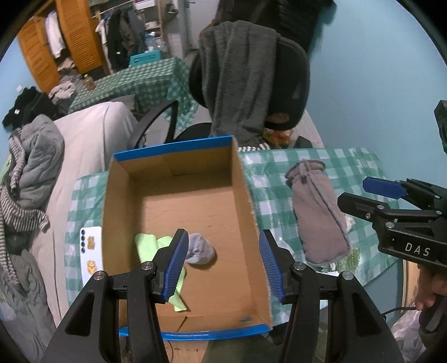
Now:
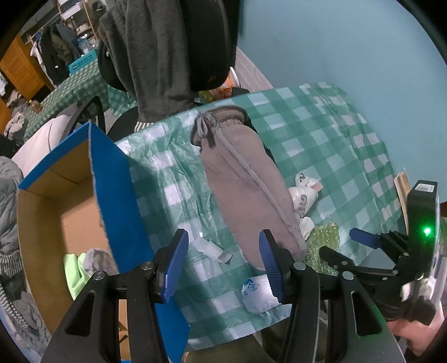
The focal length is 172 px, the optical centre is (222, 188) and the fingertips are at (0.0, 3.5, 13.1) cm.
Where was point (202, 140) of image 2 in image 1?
[296, 177]
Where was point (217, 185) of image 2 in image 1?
[301, 207]
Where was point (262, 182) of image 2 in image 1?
[334, 210]
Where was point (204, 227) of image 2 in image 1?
[283, 235]
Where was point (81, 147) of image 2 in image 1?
[211, 150]
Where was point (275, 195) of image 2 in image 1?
[340, 219]
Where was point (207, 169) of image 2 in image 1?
[296, 196]
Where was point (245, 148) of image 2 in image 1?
[326, 189]
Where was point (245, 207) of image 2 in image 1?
[317, 224]
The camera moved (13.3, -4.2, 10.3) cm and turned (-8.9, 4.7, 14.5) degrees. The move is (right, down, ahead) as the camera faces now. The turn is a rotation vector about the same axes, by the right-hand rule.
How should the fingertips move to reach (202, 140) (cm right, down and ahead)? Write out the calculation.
Match in image 1: (296, 177)
Lens distortion: too large to triangulate
Depth ≈ 22.5 cm
Right of the camera ≈ -2.7 cm
Down from the camera ≈ -6.5 cm
From the fingertips = (right, down, depth) − fingertips = (-2.7, -6.5, 22.5) − (0.0, 3.5, 13.1) = (-2.7, -10.0, 9.4) cm
Between the fingers? no
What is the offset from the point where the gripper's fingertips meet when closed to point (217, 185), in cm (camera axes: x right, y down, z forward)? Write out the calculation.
Match in image 1: (301, 207)
Lens distortion: too large to triangulate
Depth ≈ 21.1 cm
Right of the camera = (x − centre x) × depth / focal length = (217 − 222) × 21.1 / 172 = -0.6 cm
Down from the camera = (y − centre y) × depth / focal length = (185 − 188) × 21.1 / 172 = -0.4 cm
From the fingertips = (right, down, depth) − fingertips = (-0.6, -0.4, 21.1) − (0.0, 3.5, 13.1) = (-0.6, -3.9, 8.0) cm
Between the fingers? no
